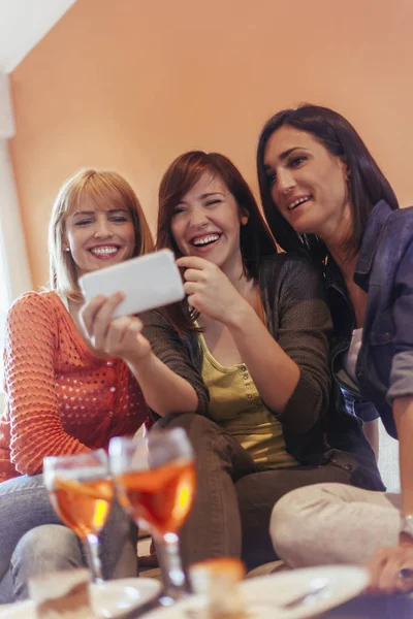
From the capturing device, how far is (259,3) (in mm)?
2680

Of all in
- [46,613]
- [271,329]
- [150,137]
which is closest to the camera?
[46,613]

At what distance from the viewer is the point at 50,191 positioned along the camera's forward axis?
3.49 meters

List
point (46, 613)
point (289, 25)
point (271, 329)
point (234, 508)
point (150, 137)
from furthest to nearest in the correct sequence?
point (150, 137) → point (289, 25) → point (271, 329) → point (234, 508) → point (46, 613)

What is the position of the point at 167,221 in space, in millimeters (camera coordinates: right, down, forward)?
(-82, -187, 1545)

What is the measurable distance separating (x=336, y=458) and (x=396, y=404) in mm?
305

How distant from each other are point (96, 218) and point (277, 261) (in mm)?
423

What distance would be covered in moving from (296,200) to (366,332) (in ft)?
1.12

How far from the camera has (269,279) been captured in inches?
60.6

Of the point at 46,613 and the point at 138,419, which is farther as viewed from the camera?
the point at 138,419

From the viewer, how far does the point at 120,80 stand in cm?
321

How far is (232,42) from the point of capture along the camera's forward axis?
278 cm

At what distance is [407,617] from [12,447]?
3.26ft

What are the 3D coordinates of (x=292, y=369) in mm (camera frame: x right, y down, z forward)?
(152, 107, 1291)

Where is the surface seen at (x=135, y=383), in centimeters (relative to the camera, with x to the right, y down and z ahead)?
(-15, 16, 157)

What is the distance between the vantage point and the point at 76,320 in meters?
1.63

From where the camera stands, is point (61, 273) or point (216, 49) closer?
point (61, 273)

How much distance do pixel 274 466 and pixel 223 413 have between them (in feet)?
0.48

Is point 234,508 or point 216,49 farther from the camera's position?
point 216,49

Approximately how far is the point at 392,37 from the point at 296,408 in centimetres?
154

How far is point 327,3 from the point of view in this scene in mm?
2488

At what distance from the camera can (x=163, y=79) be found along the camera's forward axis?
304 centimetres

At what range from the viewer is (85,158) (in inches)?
132
